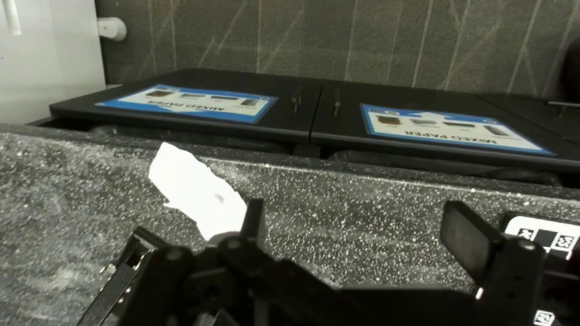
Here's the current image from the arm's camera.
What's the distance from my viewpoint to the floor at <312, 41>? Approximately 1130 mm
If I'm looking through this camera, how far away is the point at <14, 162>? Approximately 401 mm
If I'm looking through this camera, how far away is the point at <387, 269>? Approximately 392 mm
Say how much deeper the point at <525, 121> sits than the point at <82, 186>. Approximately 317 mm
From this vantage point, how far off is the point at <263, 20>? Approximately 1125 mm
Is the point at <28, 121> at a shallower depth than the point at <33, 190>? No
